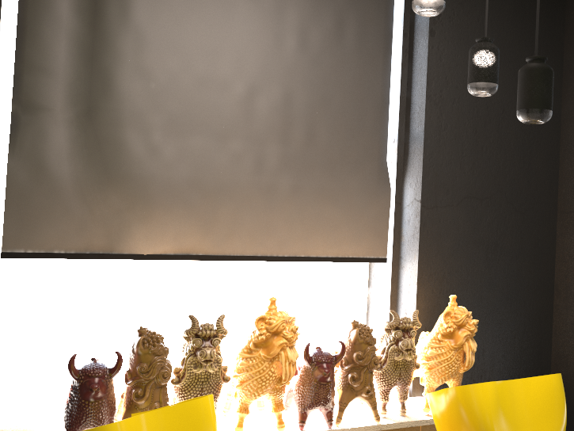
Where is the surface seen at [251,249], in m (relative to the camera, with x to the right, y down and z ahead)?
(-0.20, 0.19, 3.99)

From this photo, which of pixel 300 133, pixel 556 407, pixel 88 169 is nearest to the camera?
pixel 556 407

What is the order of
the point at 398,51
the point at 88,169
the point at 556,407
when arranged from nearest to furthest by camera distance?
the point at 556,407 → the point at 88,169 → the point at 398,51

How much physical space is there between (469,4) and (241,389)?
2.69 meters

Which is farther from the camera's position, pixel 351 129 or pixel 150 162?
pixel 351 129

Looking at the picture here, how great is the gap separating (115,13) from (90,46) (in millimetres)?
212

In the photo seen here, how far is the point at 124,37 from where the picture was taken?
3.64 meters

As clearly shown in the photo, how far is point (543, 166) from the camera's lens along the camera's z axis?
14.9ft

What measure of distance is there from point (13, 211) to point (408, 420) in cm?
226

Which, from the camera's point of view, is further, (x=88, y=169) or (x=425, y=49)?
(x=425, y=49)

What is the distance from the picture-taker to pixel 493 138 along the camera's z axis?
4382mm

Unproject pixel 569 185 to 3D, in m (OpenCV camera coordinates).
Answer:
(1.87, -0.20, 4.52)

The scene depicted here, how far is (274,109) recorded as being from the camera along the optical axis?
402cm

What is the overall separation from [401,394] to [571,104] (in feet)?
7.40

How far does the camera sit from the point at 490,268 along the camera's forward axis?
4399mm

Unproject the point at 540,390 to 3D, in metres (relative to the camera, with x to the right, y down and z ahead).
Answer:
(1.18, 0.81, 3.23)

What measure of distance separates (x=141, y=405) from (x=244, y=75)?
185 cm

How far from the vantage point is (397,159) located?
435cm

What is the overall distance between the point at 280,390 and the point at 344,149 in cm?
153

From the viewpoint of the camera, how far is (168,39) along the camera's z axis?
375 cm

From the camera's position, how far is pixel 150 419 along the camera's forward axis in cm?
253

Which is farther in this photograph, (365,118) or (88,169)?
(365,118)

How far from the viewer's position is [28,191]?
11.5 ft
